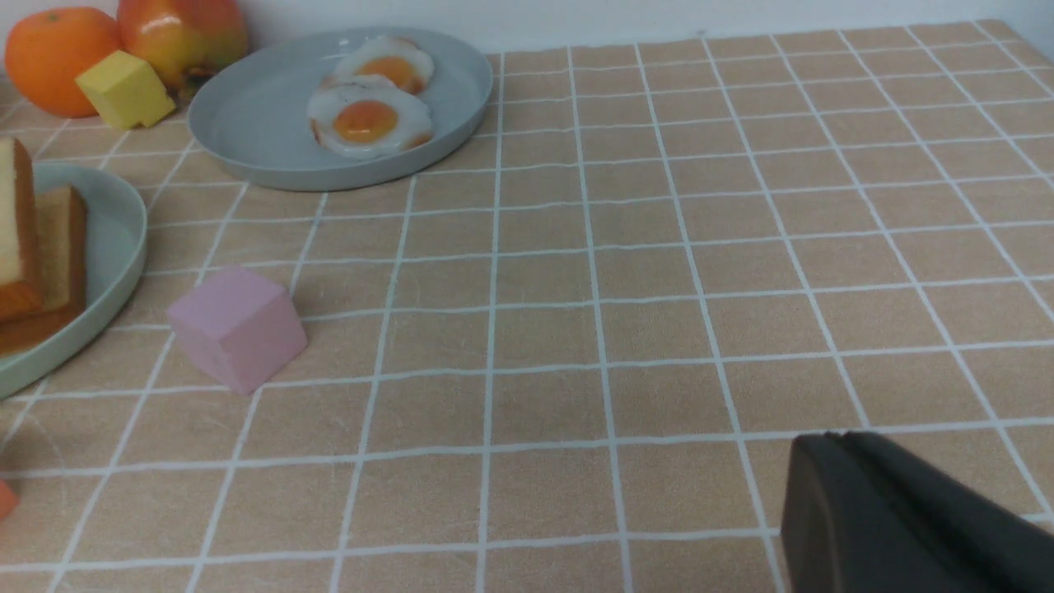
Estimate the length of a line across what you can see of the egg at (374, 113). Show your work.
Actual size ~ 7.1 cm
Edges: (310, 128), (424, 103)
Size in pixels = sqrt((424 - 310)**2 + (128 - 103)**2) = 117 px
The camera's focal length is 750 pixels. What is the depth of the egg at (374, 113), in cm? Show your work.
Depth = focal length * actual size / size in pixels = 750 * 7.1 / 117 = 45.5 cm
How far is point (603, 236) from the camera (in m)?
0.379
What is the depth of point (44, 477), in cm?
28.6
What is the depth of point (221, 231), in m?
0.398
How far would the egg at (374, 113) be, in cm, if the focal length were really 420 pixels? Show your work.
Depth = focal length * actual size / size in pixels = 420 * 7.1 / 117 = 25.5 cm
